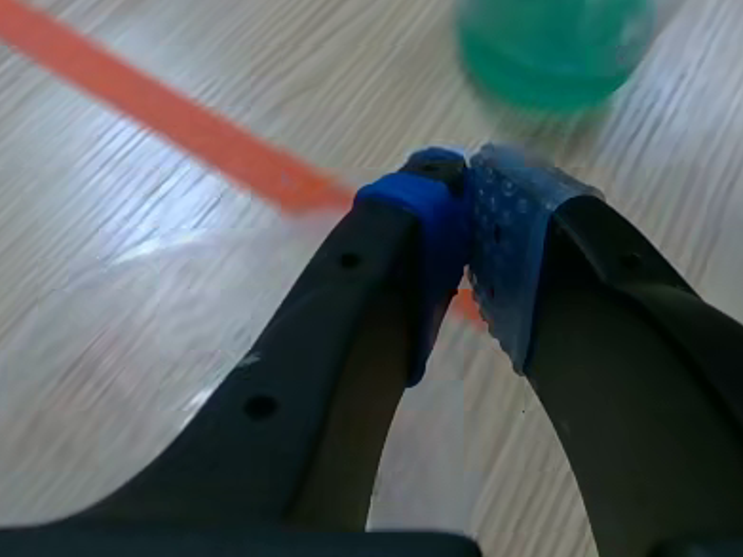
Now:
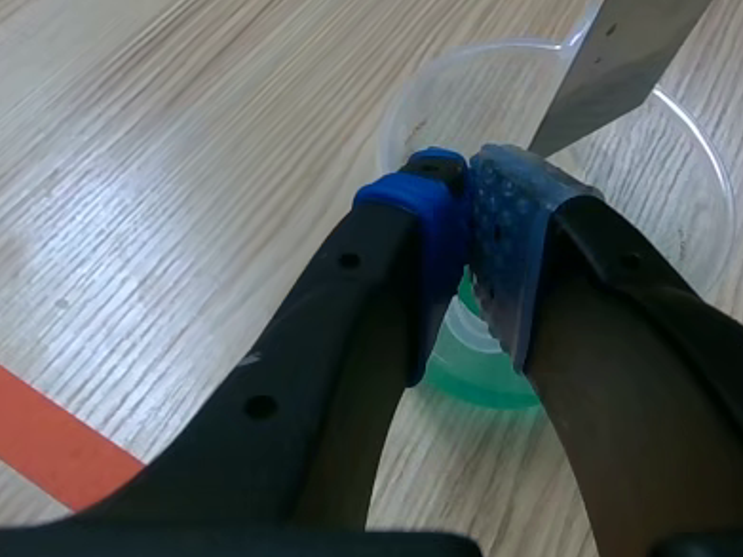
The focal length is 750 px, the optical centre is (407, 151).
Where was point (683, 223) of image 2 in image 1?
out of view
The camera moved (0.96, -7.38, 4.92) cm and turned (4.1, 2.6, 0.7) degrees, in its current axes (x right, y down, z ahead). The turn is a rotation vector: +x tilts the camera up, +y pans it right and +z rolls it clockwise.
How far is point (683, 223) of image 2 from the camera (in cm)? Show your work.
In image 1: out of view, so can't triangulate
Depth by eye ≈ 29.2 cm
